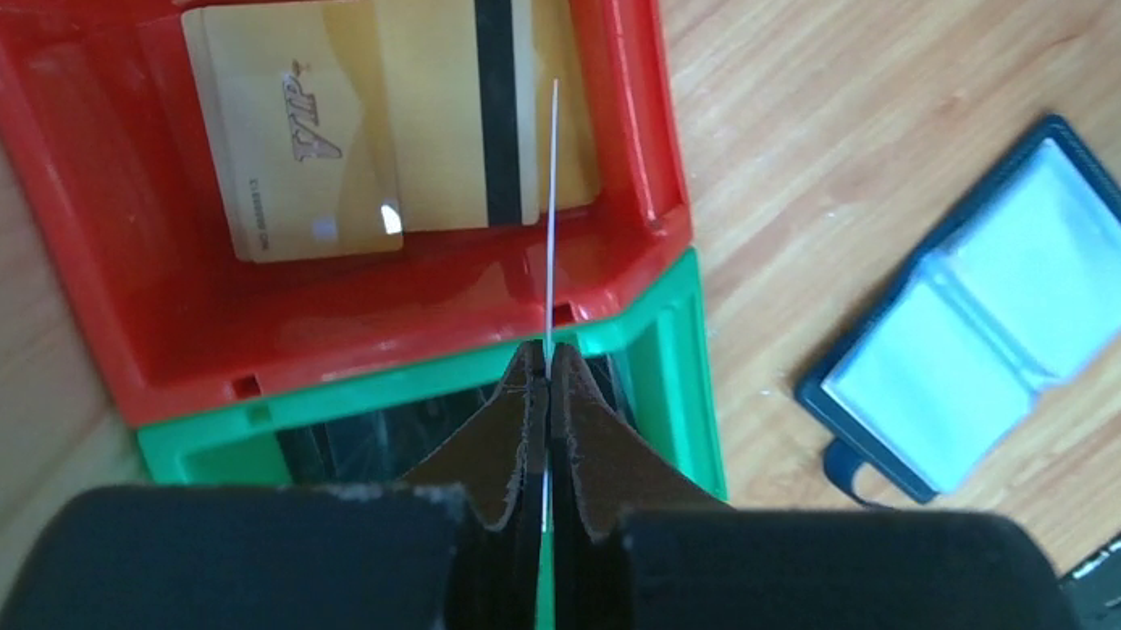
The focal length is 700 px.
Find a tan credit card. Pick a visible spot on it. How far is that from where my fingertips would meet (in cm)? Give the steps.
Where the fingertips would meet: at (548, 357), depth ≈ 14.9 cm
Tan credit card: at (283, 57), depth ≈ 22.8 cm
Ahead = object depth - fingertip depth = 22.8 - 14.9 = 7.9 cm
Right of the fingertips ≈ -8.8 cm
Down from the fingertips ≈ -8.9 cm
Distance = sqrt(ahead^2 + right^2 + down^2) = sqrt(7.9^2 + (-8.8)^2 + (-8.9)^2) = 14.8 cm
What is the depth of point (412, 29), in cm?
23.3
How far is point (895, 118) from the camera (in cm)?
27.9
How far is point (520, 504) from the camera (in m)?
0.071
